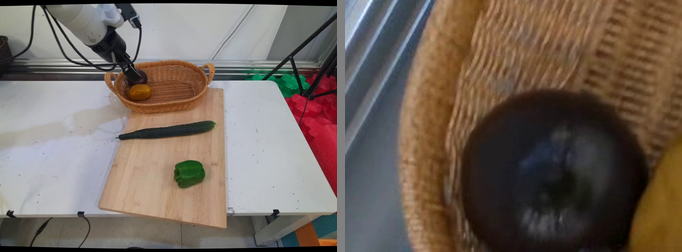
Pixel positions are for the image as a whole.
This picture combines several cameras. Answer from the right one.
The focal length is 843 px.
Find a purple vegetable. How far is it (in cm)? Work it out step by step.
Location: (554, 178)
Endpoints: (464, 148), (634, 209)
Size in pixels = √((634 − 464)² + (209 − 148)²) = 181 px
Real size ≈ 7.5 cm
Depth = focal length × real size ÷ size in pixels = 843 × 7.5 ÷ 181 = 34.9 cm
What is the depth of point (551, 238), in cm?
34.3
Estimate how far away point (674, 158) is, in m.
0.350
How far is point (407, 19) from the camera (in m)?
0.527
